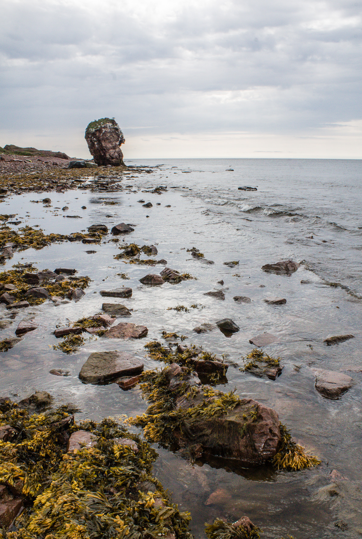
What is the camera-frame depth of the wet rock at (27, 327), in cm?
535.9
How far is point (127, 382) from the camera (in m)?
4.164
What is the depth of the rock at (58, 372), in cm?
433.6
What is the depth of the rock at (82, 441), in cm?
310.7
